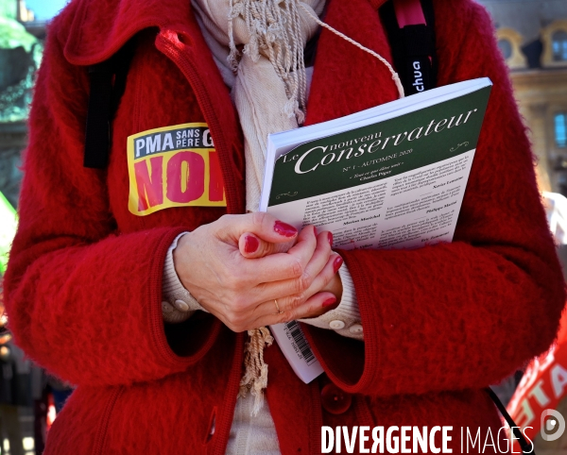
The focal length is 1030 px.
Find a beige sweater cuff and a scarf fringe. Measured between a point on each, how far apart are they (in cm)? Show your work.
Beige sweater cuff: pixel (176, 292), depth ≈ 84.8 cm
Scarf fringe: pixel (255, 367), depth ≈ 88.1 cm
Difference in the image plane ≈ 9.3 cm
Depth difference = 88.1 − 84.8 = 3.3 cm
Total distance = √(difference in the image plane² + depth difference²) = √(9.3² + 3.3²) = 9.9 cm
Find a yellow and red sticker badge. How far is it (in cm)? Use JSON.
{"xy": [173, 169], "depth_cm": 90.6}
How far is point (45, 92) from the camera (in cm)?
96.2
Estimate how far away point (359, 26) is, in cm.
93.0
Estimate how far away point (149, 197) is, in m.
0.909
